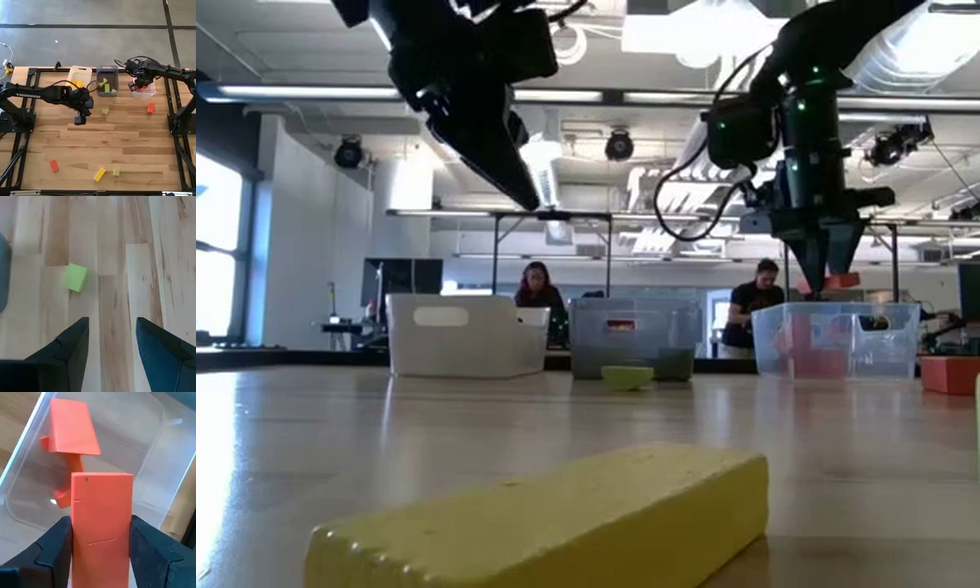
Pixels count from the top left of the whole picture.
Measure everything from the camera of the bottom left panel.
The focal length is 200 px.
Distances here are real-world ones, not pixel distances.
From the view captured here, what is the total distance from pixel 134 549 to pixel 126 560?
0.014 m

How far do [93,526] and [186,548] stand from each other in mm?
41

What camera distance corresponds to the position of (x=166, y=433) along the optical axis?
0.237 meters

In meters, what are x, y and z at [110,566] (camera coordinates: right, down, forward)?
(0.006, 0.037, 0.100)

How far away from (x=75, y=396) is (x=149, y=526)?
151mm

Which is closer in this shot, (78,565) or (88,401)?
(78,565)

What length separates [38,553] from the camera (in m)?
0.065

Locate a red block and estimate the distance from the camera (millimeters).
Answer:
(101, 531), 98 millimeters

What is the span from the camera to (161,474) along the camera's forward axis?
9.62 inches

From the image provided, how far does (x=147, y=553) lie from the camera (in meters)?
0.078

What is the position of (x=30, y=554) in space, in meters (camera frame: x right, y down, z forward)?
(-0.022, 0.021, 0.064)

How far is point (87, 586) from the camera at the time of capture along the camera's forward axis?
0.327 feet

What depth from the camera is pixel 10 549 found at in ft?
0.631

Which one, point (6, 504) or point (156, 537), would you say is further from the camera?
point (6, 504)

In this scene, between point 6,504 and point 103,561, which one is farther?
point 6,504

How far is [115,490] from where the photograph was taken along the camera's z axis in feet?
0.322

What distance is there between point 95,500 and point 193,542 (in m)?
0.214

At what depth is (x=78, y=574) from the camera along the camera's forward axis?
0.321ft
